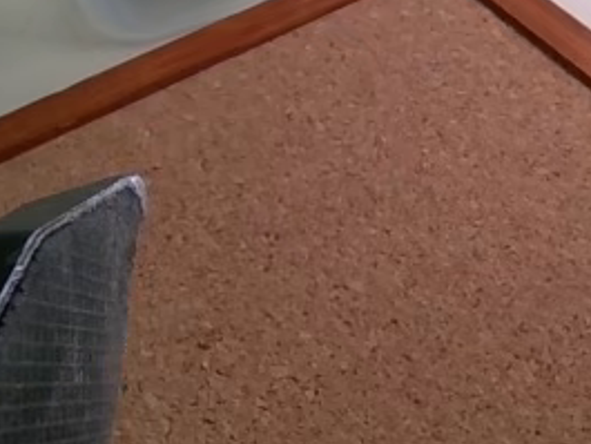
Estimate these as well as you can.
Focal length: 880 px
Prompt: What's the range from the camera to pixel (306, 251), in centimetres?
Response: approx. 25.3 cm

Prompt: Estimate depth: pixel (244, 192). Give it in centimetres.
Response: approx. 26.8 cm

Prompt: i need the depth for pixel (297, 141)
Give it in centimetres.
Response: approx. 28.0 cm

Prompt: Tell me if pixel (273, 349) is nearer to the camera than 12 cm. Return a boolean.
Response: false

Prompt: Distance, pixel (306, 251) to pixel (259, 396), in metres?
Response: approx. 0.046 m

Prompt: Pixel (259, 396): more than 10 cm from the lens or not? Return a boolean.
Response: true

